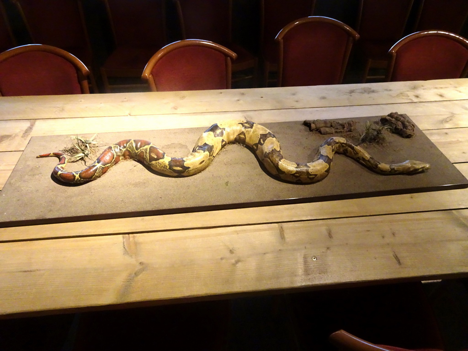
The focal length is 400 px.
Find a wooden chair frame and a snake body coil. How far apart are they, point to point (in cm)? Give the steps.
Wooden chair frame: pixel (185, 44), depth ≈ 185.0 cm
Snake body coil: pixel (217, 142), depth ≈ 149.6 cm
Difference in the image plane ≈ 51.1 cm
Depth difference = 185.0 - 149.6 = 35.4 cm
Distance = √(difference in the image plane² + depth difference²) = √(51.1² + 35.4²) = 62.2 cm
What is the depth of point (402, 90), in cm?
185.8
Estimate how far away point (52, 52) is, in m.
1.777
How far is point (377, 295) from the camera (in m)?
1.369
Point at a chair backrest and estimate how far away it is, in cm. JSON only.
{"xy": [189, 66], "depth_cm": 190.9}
